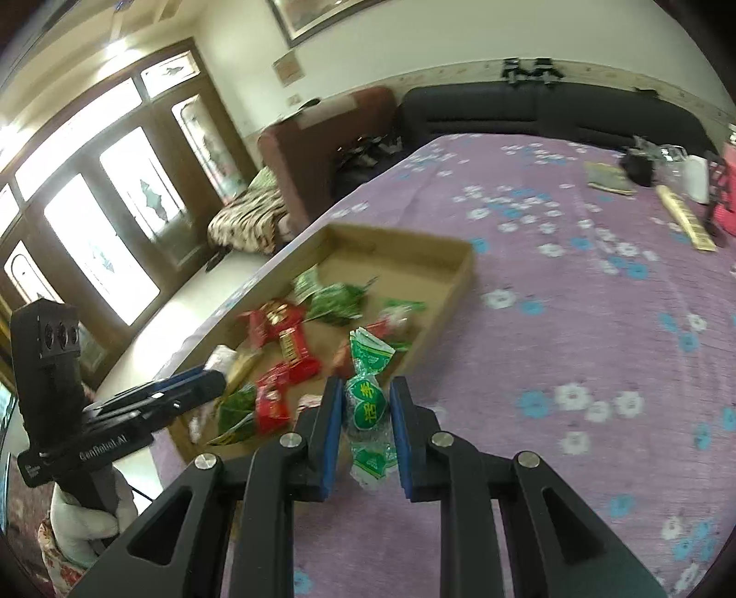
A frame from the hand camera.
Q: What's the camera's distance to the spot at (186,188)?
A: About 2341 mm
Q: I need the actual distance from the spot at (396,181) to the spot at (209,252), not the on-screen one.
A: About 2881 mm
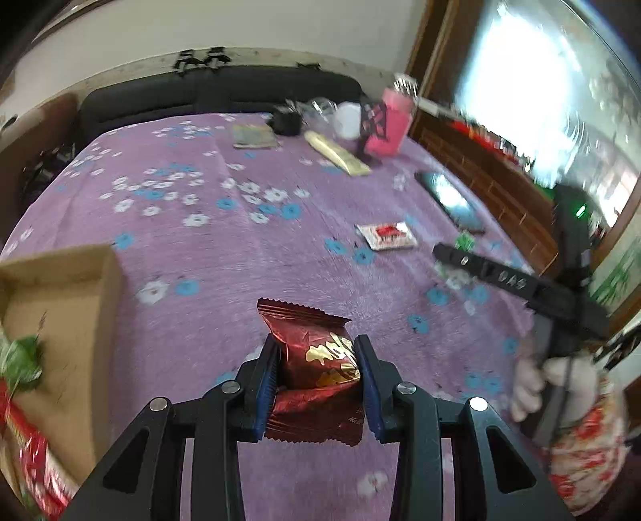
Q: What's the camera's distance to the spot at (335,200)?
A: About 307 mm
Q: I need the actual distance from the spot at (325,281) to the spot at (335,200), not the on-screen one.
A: About 136 mm
